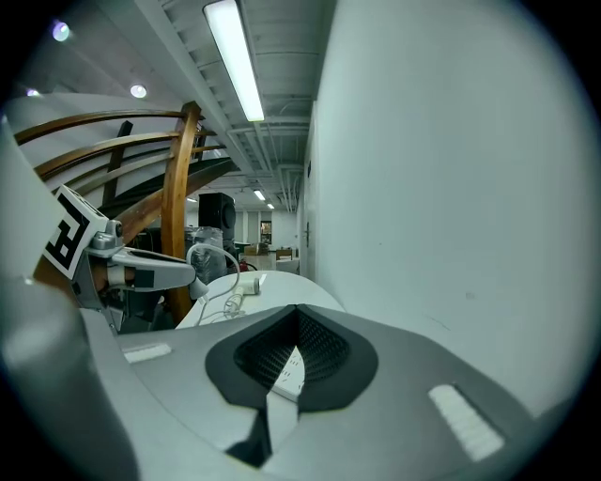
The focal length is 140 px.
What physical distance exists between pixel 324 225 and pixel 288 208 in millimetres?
3370

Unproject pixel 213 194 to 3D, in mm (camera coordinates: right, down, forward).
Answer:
(-1447, -723, 2193)

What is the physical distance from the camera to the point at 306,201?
6.231 ft

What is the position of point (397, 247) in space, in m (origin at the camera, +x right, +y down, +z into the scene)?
(0.180, 0.019, 0.226)

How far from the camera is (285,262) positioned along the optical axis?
3.826m

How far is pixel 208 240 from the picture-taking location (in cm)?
152.1

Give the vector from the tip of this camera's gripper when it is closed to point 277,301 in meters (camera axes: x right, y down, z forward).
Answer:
(-0.074, 0.203, 0.430)

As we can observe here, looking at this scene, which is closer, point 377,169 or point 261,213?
point 377,169

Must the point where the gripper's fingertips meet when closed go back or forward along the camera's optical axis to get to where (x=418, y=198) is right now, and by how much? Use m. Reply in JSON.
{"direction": "forward", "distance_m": 0.067}

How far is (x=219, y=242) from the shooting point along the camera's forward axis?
1789 mm

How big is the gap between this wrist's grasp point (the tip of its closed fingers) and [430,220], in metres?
0.209

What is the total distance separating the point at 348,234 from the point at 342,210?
11.0 cm

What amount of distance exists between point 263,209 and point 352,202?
12.651ft

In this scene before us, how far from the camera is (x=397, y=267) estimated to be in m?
0.224

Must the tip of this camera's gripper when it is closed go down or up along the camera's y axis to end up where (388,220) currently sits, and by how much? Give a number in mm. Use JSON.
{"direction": "up", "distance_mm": 86}

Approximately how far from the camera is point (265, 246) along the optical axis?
13.795 ft

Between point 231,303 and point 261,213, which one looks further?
point 261,213

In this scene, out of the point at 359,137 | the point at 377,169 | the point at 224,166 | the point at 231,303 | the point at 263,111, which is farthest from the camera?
the point at 224,166

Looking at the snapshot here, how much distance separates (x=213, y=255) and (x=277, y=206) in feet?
8.938

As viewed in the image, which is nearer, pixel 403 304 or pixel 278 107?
pixel 403 304

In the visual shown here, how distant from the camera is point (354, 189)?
0.409 meters

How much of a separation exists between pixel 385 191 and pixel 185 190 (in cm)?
146.9

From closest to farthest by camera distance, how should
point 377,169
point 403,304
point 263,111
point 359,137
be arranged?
point 403,304
point 377,169
point 359,137
point 263,111

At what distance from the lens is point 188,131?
925 millimetres

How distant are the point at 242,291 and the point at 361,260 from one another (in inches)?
18.11

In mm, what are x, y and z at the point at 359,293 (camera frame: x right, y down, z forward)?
(173, 160, 369)

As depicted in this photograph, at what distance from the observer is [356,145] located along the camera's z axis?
365 mm
